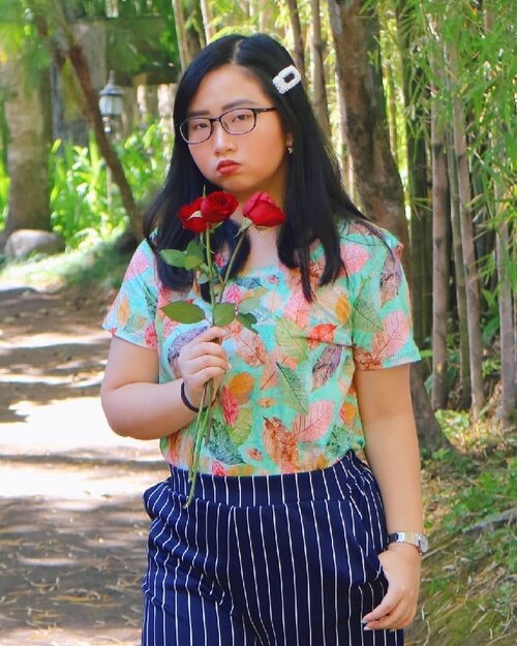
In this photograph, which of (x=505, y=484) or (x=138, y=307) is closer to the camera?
(x=138, y=307)

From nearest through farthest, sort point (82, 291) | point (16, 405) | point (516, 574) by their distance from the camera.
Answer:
point (516, 574) → point (16, 405) → point (82, 291)

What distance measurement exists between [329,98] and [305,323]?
5.74 metres

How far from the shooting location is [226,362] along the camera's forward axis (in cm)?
202

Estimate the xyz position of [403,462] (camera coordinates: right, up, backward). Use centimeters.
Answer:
(24, -23, -219)

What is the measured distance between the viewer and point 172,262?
81.0 inches

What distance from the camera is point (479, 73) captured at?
12.0ft

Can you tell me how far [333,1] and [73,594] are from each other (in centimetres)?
228

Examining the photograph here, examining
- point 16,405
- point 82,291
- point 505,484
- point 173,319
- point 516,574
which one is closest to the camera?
point 173,319

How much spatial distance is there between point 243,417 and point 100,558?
3156 millimetres

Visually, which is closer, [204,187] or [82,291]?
[204,187]

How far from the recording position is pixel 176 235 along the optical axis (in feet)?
7.36

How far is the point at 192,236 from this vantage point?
2246 millimetres

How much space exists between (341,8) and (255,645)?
121 inches

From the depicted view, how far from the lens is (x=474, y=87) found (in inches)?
146

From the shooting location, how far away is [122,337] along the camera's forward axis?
2.21m

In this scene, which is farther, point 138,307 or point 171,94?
point 171,94

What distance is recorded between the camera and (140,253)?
2271mm

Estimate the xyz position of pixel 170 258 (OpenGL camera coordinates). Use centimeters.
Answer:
(-14, 10, -206)

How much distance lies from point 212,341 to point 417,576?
1.72ft

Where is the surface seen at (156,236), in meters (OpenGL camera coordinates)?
(-0.17, 0.15, -2.29)

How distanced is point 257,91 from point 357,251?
1.01 feet

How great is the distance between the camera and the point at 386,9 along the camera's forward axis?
5246 millimetres
